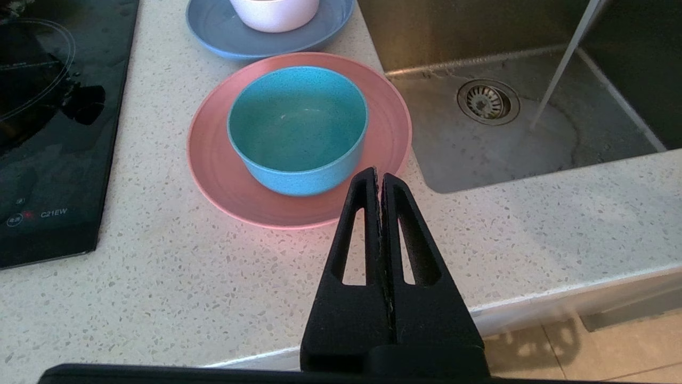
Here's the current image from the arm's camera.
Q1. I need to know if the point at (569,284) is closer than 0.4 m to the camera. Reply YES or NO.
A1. YES

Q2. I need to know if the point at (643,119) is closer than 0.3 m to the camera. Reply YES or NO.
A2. NO

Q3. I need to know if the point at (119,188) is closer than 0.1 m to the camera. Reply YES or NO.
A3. NO

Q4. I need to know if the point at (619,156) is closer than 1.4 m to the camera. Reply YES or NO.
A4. YES

